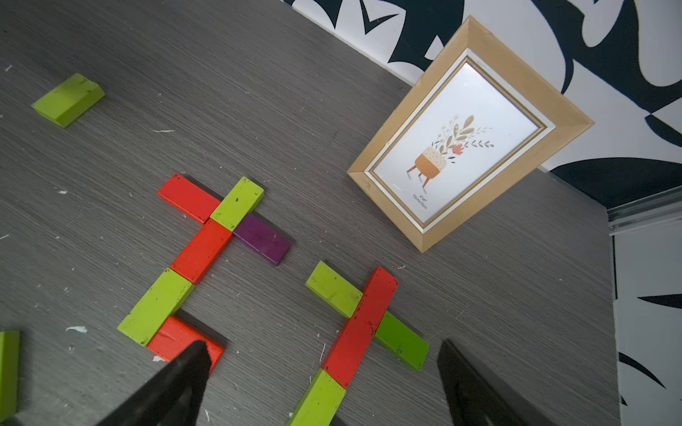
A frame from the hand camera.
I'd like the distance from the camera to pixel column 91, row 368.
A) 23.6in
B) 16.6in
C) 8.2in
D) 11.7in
C
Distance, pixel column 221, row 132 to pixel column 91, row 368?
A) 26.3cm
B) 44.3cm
A
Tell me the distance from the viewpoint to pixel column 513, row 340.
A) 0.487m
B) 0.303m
B
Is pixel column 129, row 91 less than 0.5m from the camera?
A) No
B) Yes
B
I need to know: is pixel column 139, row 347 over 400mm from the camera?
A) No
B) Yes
A
